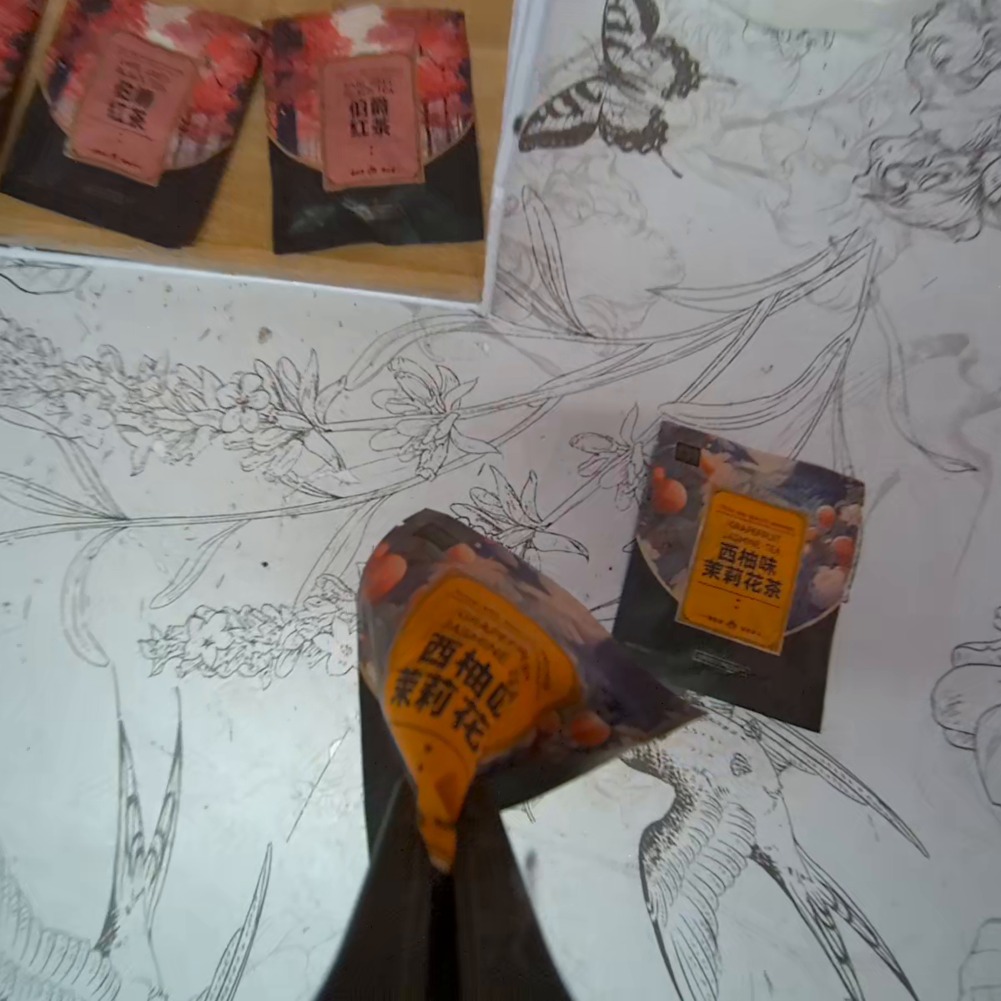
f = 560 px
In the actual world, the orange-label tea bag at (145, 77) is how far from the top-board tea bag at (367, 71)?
Around 8.6 centimetres.

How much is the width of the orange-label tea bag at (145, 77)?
Around 3.6 centimetres.

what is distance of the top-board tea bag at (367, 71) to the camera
Around 21.7 centimetres.

